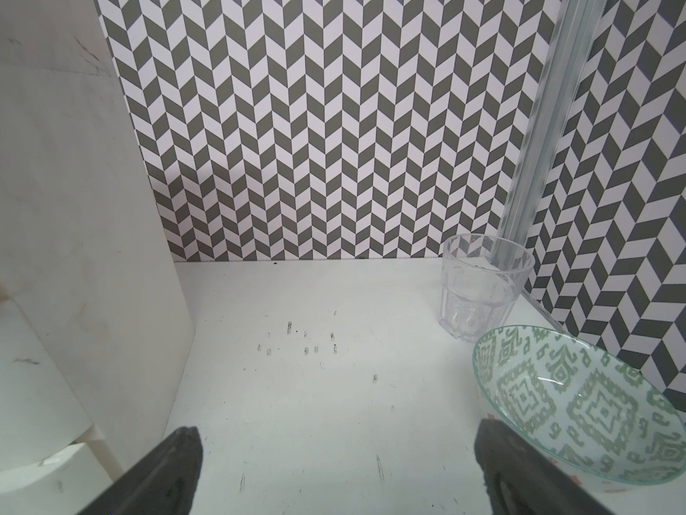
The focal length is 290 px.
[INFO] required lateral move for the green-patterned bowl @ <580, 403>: right
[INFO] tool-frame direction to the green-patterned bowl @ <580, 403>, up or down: down
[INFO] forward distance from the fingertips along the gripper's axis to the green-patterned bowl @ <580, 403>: 0.094 m
